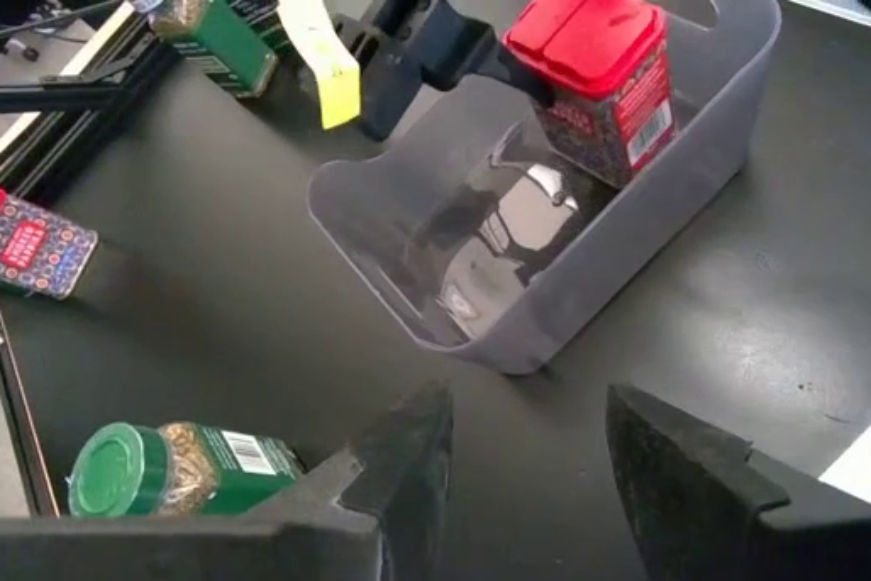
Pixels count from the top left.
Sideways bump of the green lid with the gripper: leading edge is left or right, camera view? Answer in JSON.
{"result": "left"}

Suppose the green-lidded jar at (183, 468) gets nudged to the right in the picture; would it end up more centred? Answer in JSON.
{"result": "yes"}

